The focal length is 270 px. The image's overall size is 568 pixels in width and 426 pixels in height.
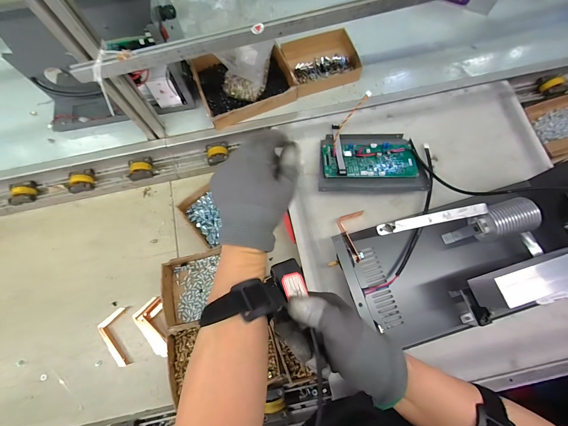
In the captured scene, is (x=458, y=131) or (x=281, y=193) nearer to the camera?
(x=281, y=193)

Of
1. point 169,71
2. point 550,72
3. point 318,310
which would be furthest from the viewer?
point 550,72

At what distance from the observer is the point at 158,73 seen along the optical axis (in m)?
0.62

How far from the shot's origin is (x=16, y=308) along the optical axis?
2.143 ft

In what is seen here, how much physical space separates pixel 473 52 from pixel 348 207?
56.6 cm

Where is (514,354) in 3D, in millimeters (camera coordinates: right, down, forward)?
(442, 271, 539)

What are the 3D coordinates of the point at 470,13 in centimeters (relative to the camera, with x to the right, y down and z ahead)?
(51.4, -55.1, 76.1)

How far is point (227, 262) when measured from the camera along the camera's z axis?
11.11 inches

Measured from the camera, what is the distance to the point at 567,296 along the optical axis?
0.45 metres

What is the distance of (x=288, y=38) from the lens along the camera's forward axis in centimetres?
67.8

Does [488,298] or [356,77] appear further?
[356,77]

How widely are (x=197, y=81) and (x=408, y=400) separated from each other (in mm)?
682

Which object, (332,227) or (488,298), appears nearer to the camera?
(488,298)

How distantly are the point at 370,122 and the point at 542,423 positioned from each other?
1.945ft

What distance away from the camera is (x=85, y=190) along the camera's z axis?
66.8 centimetres

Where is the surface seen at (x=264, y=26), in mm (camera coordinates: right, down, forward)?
(-31, -289, 420)

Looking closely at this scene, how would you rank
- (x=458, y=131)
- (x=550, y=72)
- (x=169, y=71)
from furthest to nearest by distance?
(x=550, y=72), (x=458, y=131), (x=169, y=71)

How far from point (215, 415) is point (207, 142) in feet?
1.93

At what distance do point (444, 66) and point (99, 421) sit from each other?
3.810 feet

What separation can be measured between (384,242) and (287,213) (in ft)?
0.70

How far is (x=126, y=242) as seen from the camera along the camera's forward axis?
0.68 metres

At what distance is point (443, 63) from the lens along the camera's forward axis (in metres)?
0.74

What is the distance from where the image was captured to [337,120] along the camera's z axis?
661mm
